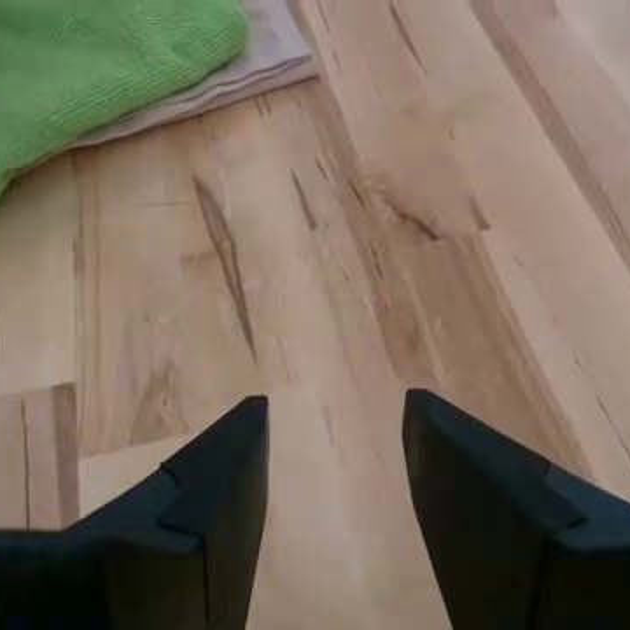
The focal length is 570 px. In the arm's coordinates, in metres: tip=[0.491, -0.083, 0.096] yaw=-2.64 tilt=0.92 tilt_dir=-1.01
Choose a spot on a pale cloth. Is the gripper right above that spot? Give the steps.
Pale cloth: pixel (251, 70)
Spot straight below the gripper: (346, 528)
Gap right in the image ~ -0.037 m
Gap up in the image ~ 0.216 m
Image right, in the arm's axes = (cos(yaw), sin(yaw)) = (cos(-2.64), sin(-2.64)) = (-0.877, -0.481)
Image up, in the arm's axes = (-sin(yaw), cos(yaw)) = (0.481, -0.877)
Move = gap right * image right + gap up * image up = -0.037 * (-0.877, -0.481) + 0.216 * (0.481, -0.877) = (0.136, -0.172) m
New position = tip + move = (0.491, -0.083) + (0.136, -0.172) = (0.627, -0.255) m
Length of the move = sqrt(0.136**2 + (-0.172)**2) = 0.219 m
Lined up (within 0.02 m)? 0.219 >= 0.02, so no
